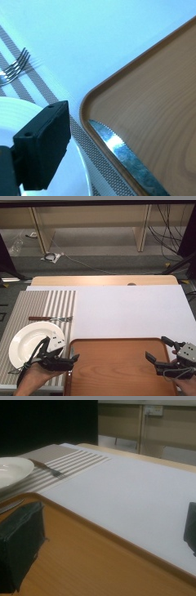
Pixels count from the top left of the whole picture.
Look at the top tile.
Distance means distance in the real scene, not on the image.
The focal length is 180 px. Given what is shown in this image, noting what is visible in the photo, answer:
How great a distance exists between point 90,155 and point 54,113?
4.06 inches

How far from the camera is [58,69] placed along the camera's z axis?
0.782 feet

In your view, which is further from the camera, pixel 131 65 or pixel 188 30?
pixel 188 30

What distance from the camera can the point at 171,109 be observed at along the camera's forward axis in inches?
7.15

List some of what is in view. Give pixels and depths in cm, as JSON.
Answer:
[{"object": "knife", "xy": [127, 158], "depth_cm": 16.4}]

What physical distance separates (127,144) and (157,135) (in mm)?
32

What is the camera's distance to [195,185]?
0.475ft

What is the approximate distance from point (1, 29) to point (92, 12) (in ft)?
0.478

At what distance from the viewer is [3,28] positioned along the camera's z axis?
0.298m

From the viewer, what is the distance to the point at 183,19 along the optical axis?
0.256 metres

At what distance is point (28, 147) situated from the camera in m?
0.068

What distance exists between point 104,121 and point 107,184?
6.1 cm

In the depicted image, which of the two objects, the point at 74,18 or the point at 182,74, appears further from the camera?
the point at 74,18

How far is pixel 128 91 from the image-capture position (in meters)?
0.201

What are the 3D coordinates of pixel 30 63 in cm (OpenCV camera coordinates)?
(-8.9, -4.7, 25.1)

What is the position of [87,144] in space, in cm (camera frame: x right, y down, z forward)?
(-1.0, 4.7, 18.2)

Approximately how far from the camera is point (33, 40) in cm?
27.4
